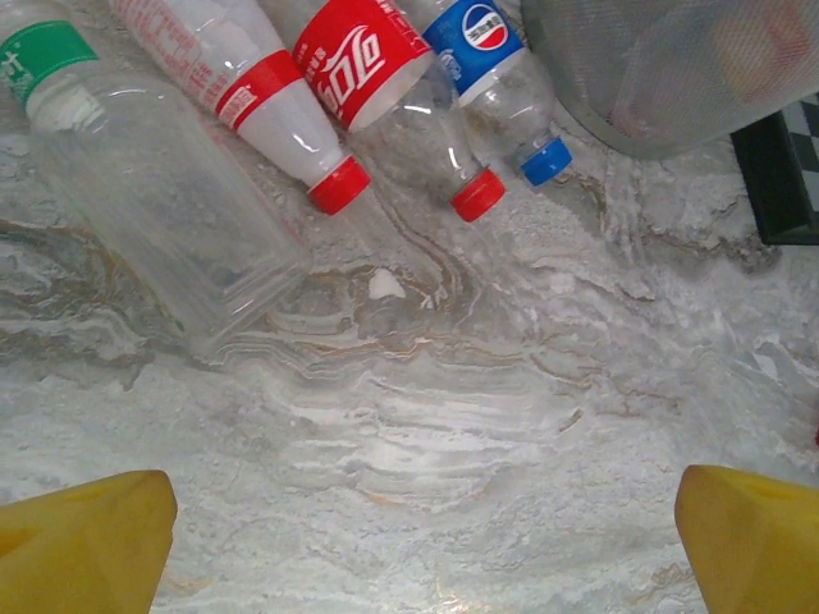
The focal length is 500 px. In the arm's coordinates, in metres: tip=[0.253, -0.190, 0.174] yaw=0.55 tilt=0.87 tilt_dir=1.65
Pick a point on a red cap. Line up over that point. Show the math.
Red cap: at (339, 188)
Going straight down, the gripper lands at: (258, 478)
Error right in the picture ≈ 0.021 m
Error up in the picture ≈ 0.138 m
Picture right, in the arm's axes = (cos(yaw), sin(yaw)) = (cos(0.55), sin(0.55)) = (0.853, 0.523)
Picture up, in the arm's axes = (-sin(yaw), cos(yaw)) = (-0.523, 0.853)
Move = error right × picture right + error up × picture up = 0.021 × (0.853, 0.523) + 0.138 × (-0.523, 0.853) = (-0.054, 0.129) m
Goal = tip + move = (0.253, -0.190) + (-0.054, 0.129) = (0.199, -0.061) m
Length of the move = √((-0.054)² + 0.129²) = 0.140 m
Already lined up (within 0.02 m)? 0.140 ≥ 0.02, so no
